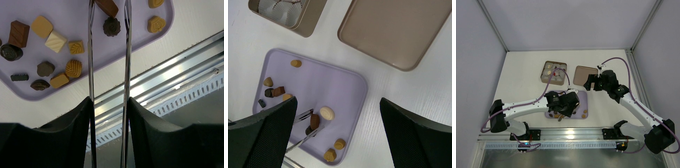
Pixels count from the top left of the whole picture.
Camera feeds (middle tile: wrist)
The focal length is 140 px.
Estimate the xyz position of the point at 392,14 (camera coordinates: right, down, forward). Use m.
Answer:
(0.106, -0.144, 0.280)

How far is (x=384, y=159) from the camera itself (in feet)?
0.903

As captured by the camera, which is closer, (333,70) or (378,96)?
(378,96)

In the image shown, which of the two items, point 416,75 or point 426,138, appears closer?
point 426,138

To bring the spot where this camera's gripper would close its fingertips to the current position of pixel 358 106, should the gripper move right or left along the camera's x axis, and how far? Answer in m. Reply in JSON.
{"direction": "right", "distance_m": 0.040}

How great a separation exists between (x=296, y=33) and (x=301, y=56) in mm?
57

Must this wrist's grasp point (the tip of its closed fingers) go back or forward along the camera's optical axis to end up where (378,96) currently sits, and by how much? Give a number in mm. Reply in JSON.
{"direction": "forward", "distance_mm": 135}

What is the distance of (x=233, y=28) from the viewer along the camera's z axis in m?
0.469

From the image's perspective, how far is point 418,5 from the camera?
10.32 inches

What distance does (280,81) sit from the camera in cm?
38.2

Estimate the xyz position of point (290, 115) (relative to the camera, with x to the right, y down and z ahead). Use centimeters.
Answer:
(-4.8, 3.0, 13.0)

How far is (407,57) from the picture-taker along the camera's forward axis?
0.266 meters

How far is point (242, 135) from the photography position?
0.222 ft

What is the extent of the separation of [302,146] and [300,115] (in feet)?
0.260

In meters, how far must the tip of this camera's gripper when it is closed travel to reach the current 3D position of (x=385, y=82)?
0.163

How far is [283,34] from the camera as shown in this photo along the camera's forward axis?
38.5cm

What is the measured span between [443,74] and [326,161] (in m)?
0.303

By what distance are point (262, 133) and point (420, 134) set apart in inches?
3.67

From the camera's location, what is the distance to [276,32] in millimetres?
397

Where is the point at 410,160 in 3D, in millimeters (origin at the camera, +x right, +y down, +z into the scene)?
(44, 48, 86)

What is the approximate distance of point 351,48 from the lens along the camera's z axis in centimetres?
31.0

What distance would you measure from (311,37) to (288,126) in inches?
10.88

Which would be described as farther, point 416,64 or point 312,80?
point 312,80

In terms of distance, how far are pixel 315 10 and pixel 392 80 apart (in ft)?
0.777

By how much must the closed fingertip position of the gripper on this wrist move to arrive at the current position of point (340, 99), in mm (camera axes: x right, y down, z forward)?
(2, 17, 164)

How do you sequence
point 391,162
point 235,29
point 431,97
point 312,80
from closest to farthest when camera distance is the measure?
point 431,97, point 391,162, point 312,80, point 235,29

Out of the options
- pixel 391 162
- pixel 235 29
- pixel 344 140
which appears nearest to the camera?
pixel 391 162
